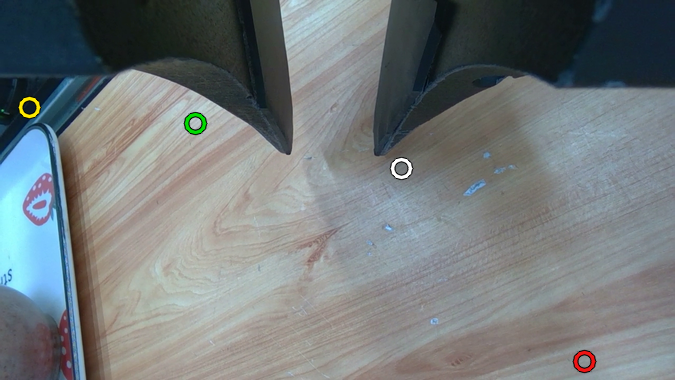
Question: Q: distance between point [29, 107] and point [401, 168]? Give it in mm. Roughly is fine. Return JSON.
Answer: {"result_mm": 382}

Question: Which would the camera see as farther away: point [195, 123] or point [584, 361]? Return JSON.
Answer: {"result": "point [195, 123]"}

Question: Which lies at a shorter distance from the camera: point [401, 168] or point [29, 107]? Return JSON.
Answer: {"result": "point [401, 168]"}

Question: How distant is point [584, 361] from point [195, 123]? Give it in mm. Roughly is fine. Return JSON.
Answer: {"result_mm": 223}

